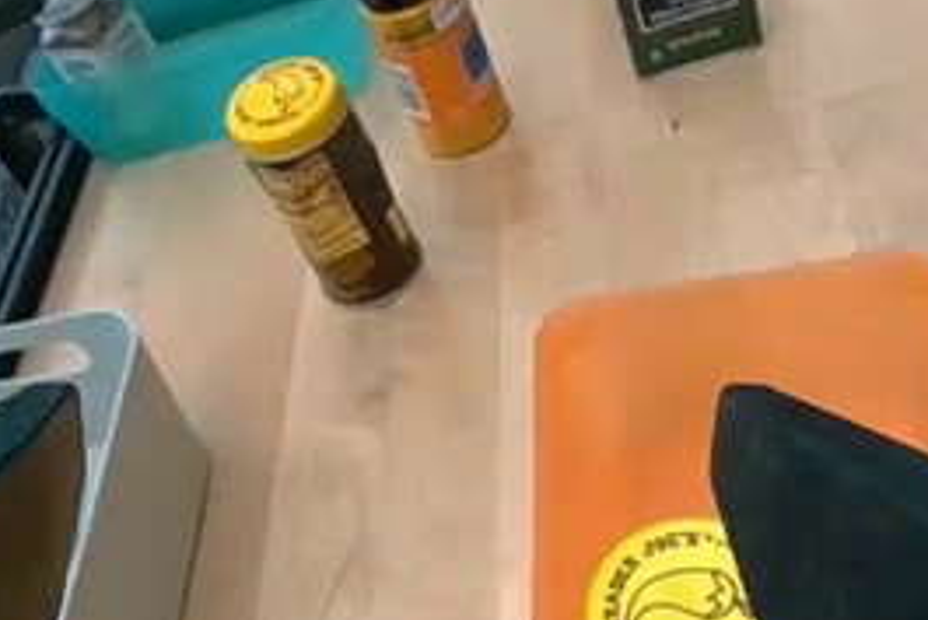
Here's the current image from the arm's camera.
1. Does a rightward nudge carry the yellow-lidded jar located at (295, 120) away from the centre or toward the centre of the image?
toward the centre
2. Where would the yellow-lidded jar land, bottom or top, once the image is given a quarter-turn clockwise?
top
